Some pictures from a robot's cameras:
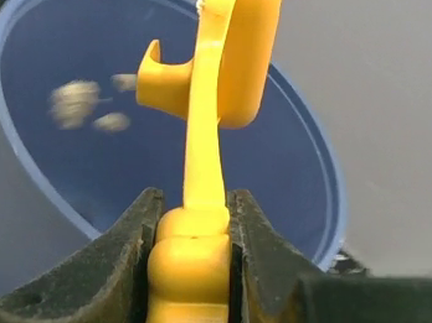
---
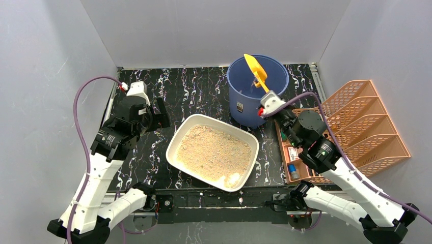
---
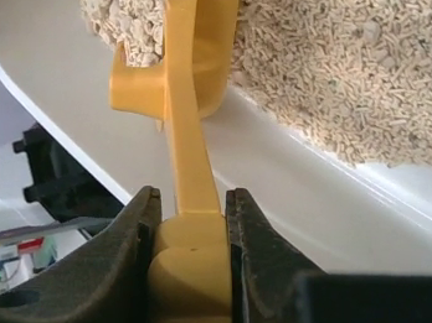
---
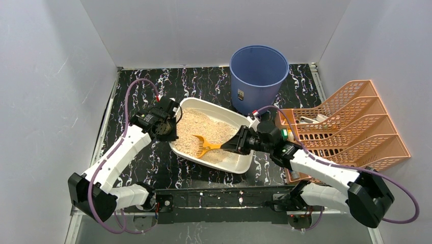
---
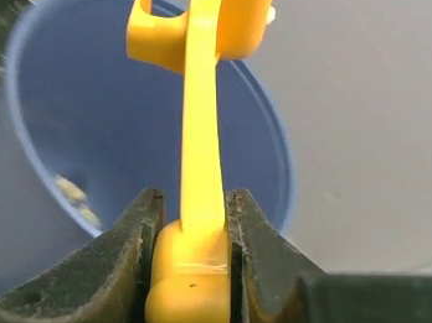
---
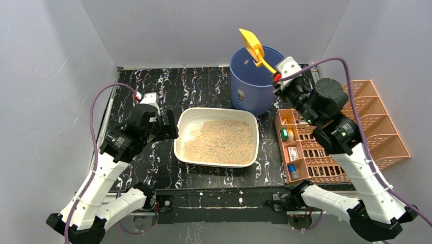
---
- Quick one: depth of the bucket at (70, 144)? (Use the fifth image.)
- ~54.5 centimetres.
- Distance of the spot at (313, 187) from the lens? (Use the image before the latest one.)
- ~76.2 centimetres.
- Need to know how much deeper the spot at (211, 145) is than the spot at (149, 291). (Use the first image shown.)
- ~4.4 centimetres.
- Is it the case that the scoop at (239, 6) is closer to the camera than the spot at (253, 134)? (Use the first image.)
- Yes.
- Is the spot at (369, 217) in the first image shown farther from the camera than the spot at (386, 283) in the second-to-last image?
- Yes.
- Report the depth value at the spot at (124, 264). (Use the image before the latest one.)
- ~9.1 centimetres.
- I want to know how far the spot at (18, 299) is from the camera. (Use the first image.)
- ~7.7 centimetres.
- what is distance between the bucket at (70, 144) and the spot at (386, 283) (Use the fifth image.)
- ~53.5 centimetres.
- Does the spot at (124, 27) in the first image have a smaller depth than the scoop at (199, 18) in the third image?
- No.
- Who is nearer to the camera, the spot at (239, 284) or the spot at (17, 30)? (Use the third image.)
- The spot at (239, 284).
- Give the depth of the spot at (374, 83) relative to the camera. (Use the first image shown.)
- ~65.8 centimetres.
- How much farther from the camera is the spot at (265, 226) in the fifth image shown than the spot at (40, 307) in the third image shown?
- 3.8 centimetres.
